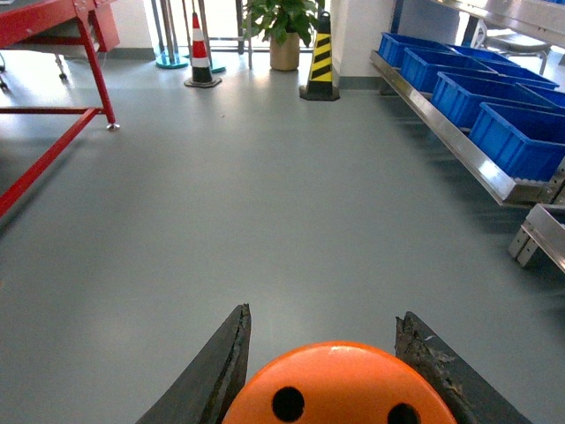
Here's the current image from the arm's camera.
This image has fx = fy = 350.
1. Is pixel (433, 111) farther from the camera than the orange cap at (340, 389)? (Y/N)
Y
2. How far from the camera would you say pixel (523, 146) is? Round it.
The depth is 136 cm.
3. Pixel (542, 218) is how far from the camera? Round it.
123 cm, roughly.
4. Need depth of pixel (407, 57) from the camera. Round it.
Roughly 231 cm from the viewpoint.
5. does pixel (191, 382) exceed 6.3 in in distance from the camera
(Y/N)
N
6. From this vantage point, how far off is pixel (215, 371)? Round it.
I'd say 6 cm.
